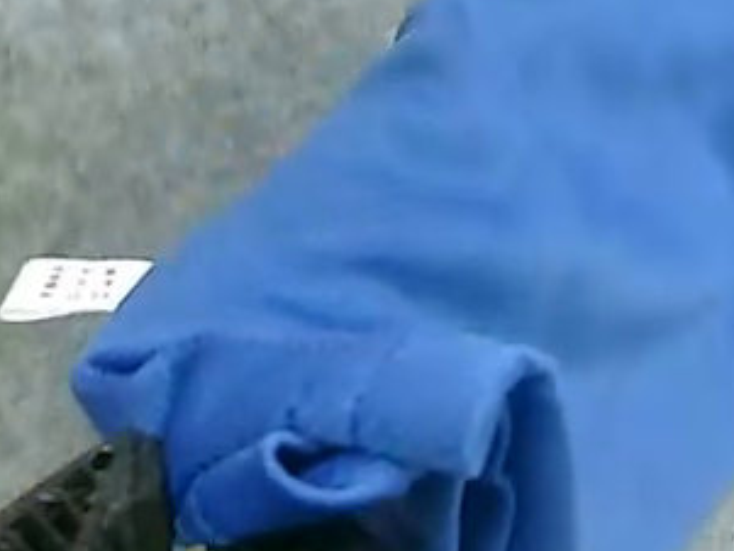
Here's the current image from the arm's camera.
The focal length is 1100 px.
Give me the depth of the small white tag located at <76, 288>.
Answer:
About 215mm.
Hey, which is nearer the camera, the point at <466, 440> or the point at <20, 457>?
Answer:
The point at <466, 440>.
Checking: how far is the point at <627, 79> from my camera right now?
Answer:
About 199mm.
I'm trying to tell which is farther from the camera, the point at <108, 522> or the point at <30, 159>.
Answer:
The point at <30, 159>.
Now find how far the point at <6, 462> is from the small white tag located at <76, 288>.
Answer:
About 36mm.
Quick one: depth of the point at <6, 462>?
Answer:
About 208mm.
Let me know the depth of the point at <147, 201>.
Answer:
About 221mm.
